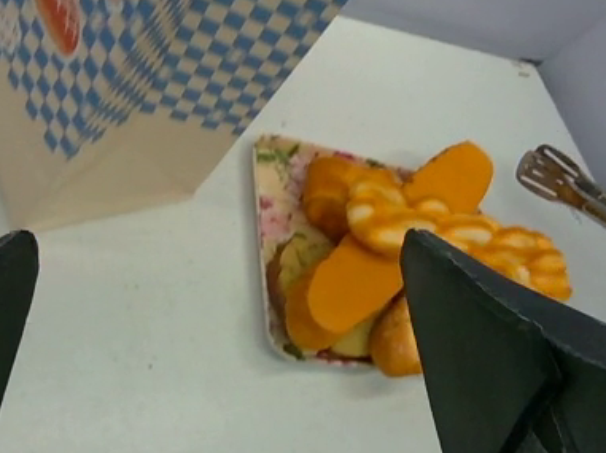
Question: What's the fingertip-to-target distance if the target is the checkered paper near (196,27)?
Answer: Distance from the claw tips to the checkered paper near (196,27) is estimated at 22.7 centimeters.

